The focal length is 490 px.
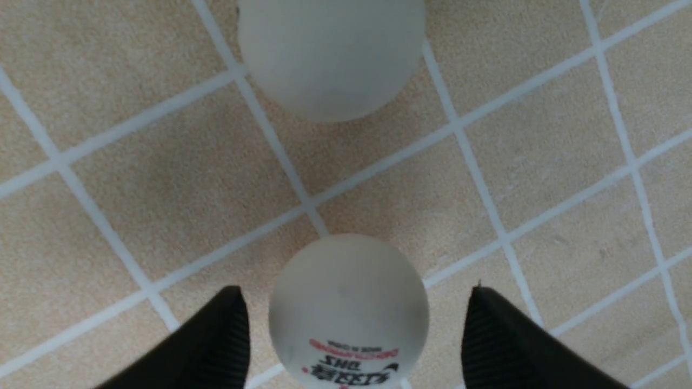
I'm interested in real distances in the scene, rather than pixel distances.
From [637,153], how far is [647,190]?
0.01m

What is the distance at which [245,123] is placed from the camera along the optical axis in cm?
12.5

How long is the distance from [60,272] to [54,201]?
1.8 cm

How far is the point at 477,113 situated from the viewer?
13.9 cm

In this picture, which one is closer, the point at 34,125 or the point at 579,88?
the point at 34,125

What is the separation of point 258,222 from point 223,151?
0.83 inches

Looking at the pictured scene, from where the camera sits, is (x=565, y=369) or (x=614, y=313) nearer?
(x=565, y=369)

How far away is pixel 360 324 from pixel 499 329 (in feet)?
0.09

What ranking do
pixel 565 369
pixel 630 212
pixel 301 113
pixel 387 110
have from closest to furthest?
pixel 565 369 → pixel 301 113 → pixel 387 110 → pixel 630 212

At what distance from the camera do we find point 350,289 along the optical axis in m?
0.10

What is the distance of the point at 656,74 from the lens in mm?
150

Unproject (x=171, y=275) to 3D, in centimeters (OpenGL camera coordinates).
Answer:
(-4.7, -2.0, -12.9)

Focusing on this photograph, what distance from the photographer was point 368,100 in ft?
0.33

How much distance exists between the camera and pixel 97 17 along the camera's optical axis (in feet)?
0.37

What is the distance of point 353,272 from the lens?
10.7 cm

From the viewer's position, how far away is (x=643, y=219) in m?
0.16

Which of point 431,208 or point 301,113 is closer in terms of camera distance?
point 301,113

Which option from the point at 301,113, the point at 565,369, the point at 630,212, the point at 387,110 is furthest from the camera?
the point at 630,212

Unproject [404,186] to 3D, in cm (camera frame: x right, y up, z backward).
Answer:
(1.6, 0.4, -13.9)

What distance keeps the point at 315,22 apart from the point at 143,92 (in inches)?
2.04

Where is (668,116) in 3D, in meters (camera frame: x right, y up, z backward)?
(0.101, 0.027, -0.155)

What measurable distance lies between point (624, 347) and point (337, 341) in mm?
123

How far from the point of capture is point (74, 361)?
0.13m
